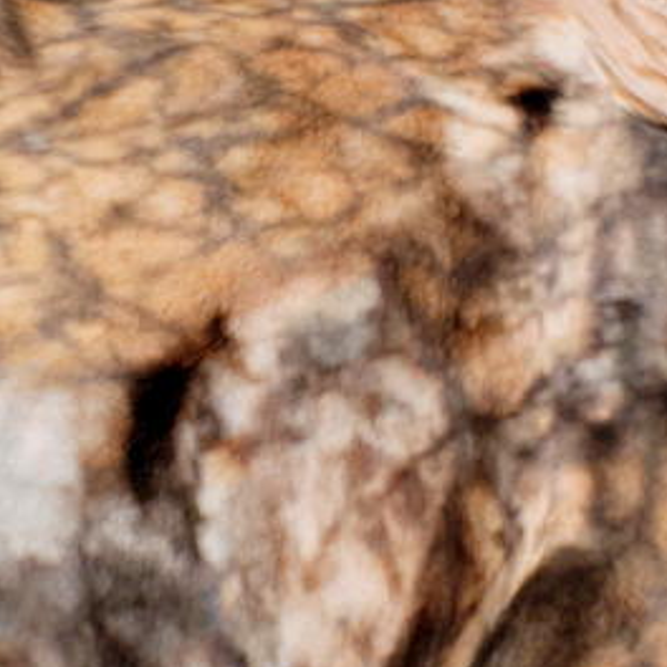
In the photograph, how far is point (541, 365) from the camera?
3367 millimetres

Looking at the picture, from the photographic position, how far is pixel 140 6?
3.77 meters

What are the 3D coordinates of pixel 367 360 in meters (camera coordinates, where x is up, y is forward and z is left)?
(-0.07, 2.95, -0.12)

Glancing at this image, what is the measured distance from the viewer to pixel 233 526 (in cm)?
266

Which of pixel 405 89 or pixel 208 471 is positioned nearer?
pixel 208 471

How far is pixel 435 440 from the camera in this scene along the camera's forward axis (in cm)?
317

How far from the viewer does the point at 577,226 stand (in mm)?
3329

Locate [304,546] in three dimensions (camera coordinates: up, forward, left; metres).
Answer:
(-0.66, 2.80, 0.10)

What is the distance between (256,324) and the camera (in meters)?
2.78

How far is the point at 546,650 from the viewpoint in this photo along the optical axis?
3630 mm

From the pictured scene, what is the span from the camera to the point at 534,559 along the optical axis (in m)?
3.54

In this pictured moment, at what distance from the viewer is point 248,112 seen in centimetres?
323

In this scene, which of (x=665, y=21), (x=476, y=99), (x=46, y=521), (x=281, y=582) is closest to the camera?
(x=46, y=521)

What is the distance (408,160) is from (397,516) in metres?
1.31

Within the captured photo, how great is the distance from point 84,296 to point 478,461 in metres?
1.62

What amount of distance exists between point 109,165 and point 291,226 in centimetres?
82

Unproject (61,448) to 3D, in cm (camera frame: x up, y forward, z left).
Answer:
(-33, 257, 83)

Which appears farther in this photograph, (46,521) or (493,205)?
(493,205)

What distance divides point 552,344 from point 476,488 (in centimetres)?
65

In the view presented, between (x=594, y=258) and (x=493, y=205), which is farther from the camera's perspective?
(x=594, y=258)

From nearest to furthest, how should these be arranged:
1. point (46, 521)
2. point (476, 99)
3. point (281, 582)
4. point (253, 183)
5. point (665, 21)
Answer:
point (46, 521), point (281, 582), point (253, 183), point (476, 99), point (665, 21)

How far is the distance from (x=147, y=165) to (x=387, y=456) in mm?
1441

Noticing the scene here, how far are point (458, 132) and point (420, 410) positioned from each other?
110cm
